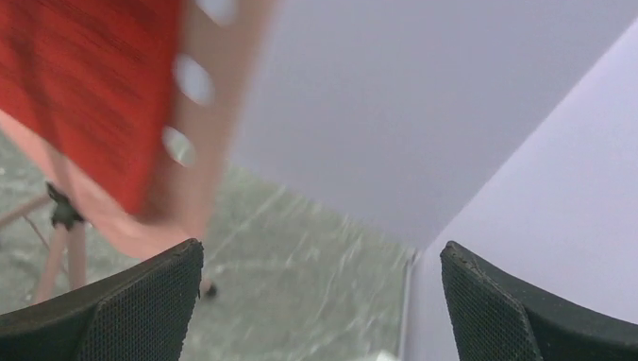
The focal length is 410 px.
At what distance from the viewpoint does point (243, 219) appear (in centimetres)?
85.0

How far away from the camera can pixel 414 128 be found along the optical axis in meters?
0.807

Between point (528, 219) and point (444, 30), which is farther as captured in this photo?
point (444, 30)

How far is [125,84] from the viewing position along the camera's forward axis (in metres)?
0.216

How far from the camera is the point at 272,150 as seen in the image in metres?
0.919

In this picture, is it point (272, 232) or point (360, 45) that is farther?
point (272, 232)

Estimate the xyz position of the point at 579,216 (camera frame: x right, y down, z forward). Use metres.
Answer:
(0.354, 0.049, 0.538)

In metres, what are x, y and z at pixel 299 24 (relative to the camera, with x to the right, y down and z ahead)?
(-0.034, -0.279, 0.745)

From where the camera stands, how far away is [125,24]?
0.668ft

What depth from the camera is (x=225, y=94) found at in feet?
0.626

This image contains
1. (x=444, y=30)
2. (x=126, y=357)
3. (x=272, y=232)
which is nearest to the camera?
(x=126, y=357)

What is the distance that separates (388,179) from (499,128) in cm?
24.8

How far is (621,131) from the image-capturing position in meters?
0.536

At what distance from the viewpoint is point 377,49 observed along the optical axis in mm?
737

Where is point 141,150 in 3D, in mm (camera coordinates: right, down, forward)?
(-95, -16, 224)

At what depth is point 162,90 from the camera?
8.11 inches

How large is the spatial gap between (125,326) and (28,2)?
0.704ft

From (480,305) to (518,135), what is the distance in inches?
29.66

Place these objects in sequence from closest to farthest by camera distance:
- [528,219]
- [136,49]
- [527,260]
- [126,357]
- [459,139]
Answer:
[126,357]
[136,49]
[527,260]
[528,219]
[459,139]

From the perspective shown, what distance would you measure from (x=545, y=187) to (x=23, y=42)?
0.669 metres

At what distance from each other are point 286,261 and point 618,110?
24.00 inches

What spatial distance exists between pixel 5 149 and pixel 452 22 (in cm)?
82.1

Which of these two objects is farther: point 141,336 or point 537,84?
point 537,84
